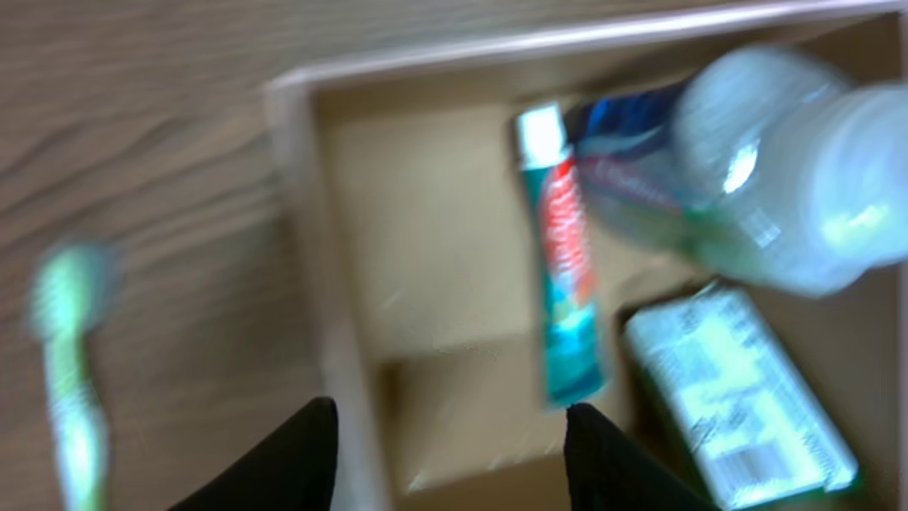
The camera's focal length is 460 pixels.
Q: Is the gripper more to the left than the toothbrush is? True or false?
A: false
Q: how far forward along the gripper's axis is the toothbrush relative to the finger tips
(Unit: centimetres)
A: 10.3 centimetres
